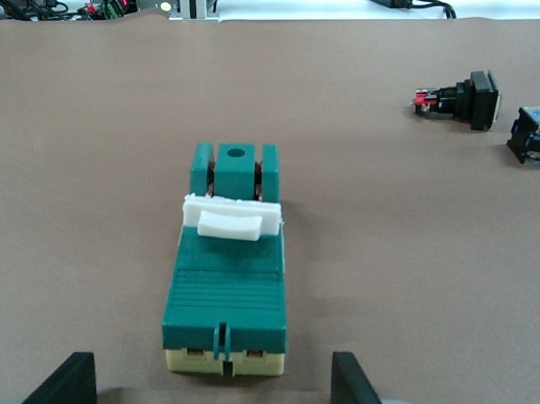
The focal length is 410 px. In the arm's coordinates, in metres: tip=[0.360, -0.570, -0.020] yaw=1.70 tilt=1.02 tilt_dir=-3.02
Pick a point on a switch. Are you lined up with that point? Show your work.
Switch: pixel (226, 282)
Spot straight below the gripper: (213, 376)
Gap right in the picture ≈ 0.006 m
Gap up in the picture ≈ 0.013 m
Picture right, in the arm's axes = (cos(yaw), sin(yaw)) = (cos(1.70), sin(1.70)) = (-0.129, 0.992)
Picture up, in the arm's axes = (-sin(yaw), cos(yaw)) = (-0.992, -0.129)
Move = gap right * picture right + gap up * picture up = 0.006 * (-0.129, 0.992) + 0.013 * (-0.992, -0.129) = (-0.014, 0.004) m
New position = tip + move = (0.360, -0.570) + (-0.014, 0.004) = (0.346, -0.566) m
Length of the move = sqrt((-0.014)^2 + 0.004^2) = 0.015 m
Lined up (within 0.02 m)? 0.015 < 0.02, so yes
